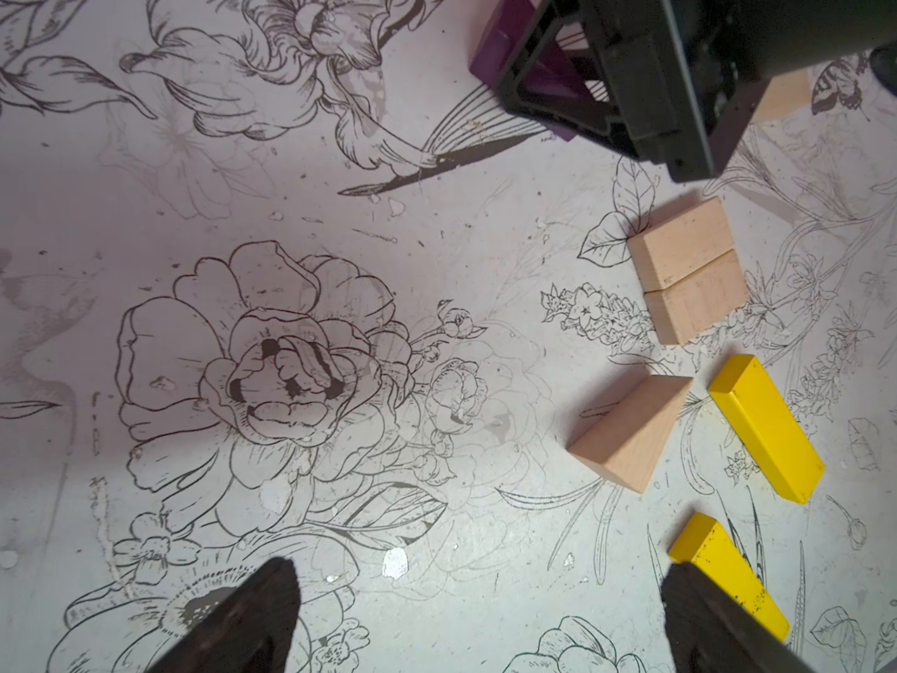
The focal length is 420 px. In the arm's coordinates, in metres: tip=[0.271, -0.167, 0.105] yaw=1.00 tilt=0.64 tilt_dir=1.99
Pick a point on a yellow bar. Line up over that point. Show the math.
Yellow bar: at (745, 395)
Going straight down, the gripper lands at: (400, 481)
Offset right in the image ≈ 0.193 m
Offset up in the image ≈ 0.030 m
Image right, in the arm's axes = (cos(yaw), sin(yaw)) = (cos(1.00), sin(1.00)) = (0.540, 0.841)
Image up, in the arm's axes = (-sin(yaw), cos(yaw)) = (-0.841, 0.540)
Move = offset right × image right + offset up × image up = 0.193 × (0.540, 0.841) + 0.030 × (-0.841, 0.540) = (0.079, 0.179) m
Goal = tip + move = (0.271, -0.167) + (0.079, 0.179) = (0.350, 0.012) m
Length of the move = √(0.079² + 0.179²) = 0.196 m
Lined up already (within 0.02 m)? 0.196 ≥ 0.02, so no
